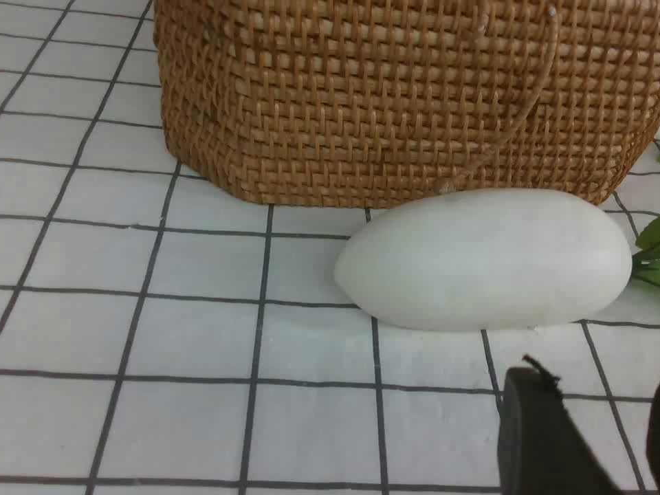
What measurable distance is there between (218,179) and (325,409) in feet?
0.430

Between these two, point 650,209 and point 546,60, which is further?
point 650,209

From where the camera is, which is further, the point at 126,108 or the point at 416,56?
the point at 126,108

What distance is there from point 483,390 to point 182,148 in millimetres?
183

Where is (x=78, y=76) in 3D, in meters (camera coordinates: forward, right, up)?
(0.365, -0.143, 0.098)

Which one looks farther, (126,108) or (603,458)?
(126,108)

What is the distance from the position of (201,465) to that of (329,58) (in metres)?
0.158

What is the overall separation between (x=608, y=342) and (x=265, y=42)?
187 mm

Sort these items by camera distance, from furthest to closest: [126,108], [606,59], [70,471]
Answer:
[126,108] > [606,59] > [70,471]

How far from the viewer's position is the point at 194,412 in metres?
0.218

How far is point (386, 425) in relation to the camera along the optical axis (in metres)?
0.221

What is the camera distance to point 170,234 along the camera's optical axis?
28.0cm

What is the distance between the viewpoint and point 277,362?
0.236 meters

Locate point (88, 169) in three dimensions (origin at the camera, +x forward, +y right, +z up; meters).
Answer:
(0.307, -0.116, 0.038)

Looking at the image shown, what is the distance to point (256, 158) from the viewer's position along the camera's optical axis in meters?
0.281

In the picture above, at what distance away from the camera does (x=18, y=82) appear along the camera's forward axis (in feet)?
1.166

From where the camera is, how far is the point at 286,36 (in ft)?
0.789

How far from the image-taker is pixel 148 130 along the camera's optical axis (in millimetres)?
335

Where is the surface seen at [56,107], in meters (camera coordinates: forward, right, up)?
(0.342, -0.146, 0.075)

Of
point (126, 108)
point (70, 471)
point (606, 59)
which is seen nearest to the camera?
point (70, 471)

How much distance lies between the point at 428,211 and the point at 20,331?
159 mm

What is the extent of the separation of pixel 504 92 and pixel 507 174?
0.048 metres

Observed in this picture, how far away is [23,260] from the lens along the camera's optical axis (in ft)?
0.858
